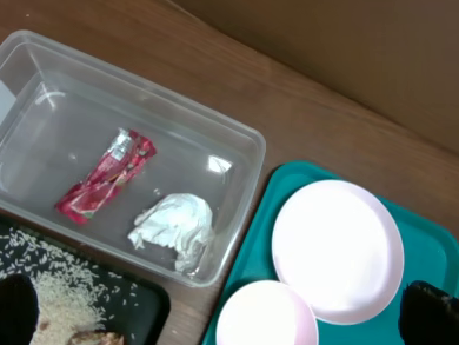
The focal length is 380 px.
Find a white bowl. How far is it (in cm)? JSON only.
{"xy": [338, 252], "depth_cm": 52.2}
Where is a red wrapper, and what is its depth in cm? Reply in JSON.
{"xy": [131, 150], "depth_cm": 47.9}
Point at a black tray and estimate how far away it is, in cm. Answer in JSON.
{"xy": [139, 305], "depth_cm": 46.2}
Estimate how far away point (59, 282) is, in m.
0.453
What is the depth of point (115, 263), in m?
0.466
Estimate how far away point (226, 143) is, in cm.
50.0
